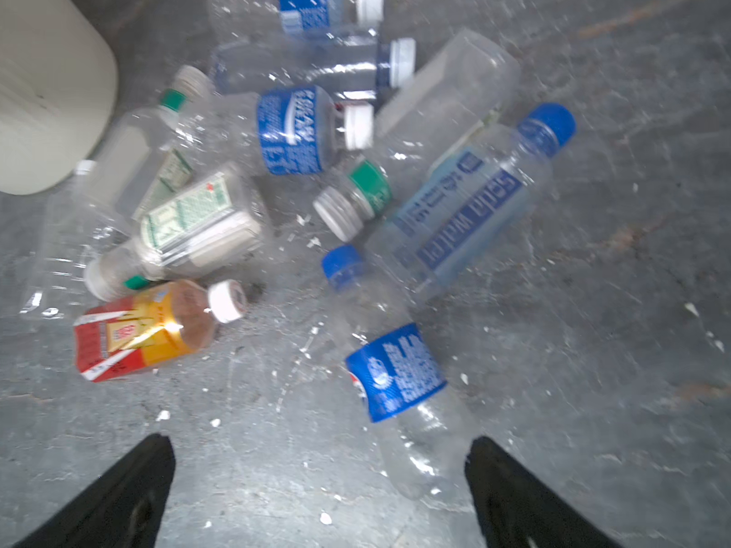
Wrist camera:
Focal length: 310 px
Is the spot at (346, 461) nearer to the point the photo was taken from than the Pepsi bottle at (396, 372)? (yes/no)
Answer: no
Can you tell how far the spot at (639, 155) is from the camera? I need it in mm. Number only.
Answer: 265
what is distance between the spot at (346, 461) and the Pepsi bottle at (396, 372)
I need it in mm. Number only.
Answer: 97
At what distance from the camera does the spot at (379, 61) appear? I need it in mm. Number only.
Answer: 251
